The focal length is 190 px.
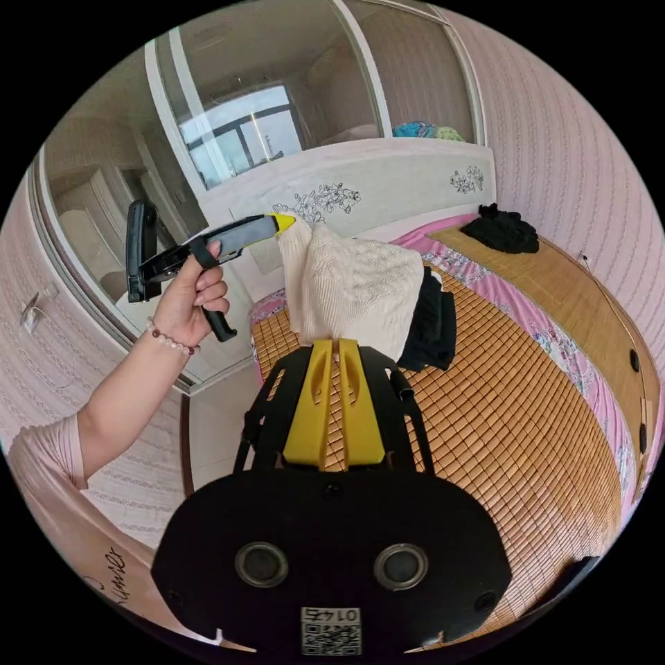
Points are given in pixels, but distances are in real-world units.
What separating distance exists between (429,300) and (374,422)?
0.492 metres

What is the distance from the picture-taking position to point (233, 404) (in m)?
1.296

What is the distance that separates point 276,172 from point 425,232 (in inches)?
34.92

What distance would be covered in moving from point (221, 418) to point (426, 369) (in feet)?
4.669

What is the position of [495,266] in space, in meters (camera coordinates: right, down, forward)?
(0.799, -0.365, 0.731)

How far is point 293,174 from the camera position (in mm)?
644

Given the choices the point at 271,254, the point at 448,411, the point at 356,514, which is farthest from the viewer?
the point at 271,254

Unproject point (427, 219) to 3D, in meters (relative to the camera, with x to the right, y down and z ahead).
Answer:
(0.573, -0.740, 0.992)

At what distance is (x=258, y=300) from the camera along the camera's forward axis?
97.2 cm

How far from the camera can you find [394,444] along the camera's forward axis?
6.1 centimetres

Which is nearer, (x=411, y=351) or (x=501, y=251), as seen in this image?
(x=411, y=351)

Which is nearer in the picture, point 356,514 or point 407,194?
point 356,514

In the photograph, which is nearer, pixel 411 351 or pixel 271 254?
pixel 411 351

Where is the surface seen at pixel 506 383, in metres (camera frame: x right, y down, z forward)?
(0.505, 0.128, 0.432)

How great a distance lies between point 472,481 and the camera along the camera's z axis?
1.046 ft

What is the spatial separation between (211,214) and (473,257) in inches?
49.40

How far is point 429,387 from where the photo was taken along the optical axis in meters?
0.497

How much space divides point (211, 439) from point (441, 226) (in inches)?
85.20

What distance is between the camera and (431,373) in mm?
521

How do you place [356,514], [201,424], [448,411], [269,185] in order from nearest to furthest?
1. [356,514]
2. [448,411]
3. [269,185]
4. [201,424]

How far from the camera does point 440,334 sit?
448 millimetres

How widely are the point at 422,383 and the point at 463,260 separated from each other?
71.6 cm

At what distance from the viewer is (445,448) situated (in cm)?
38.9
